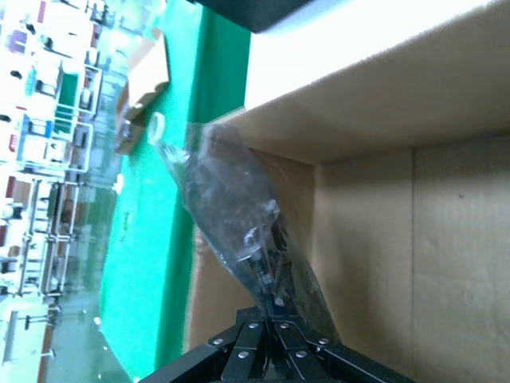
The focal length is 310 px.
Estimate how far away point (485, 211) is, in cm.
24.7
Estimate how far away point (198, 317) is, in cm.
28.1
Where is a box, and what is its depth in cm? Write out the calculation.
Position in the image: (147, 63)
Endpoints: (127, 153), (159, 29)
Size in pixels = √((159 − 127)² + (153 − 29)²) = 128 px
True size ≈ 43.4 cm
Distance = focal length × true size ÷ size in pixels = 310 × 43.4 ÷ 128 = 105.1 cm
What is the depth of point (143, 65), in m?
1.044
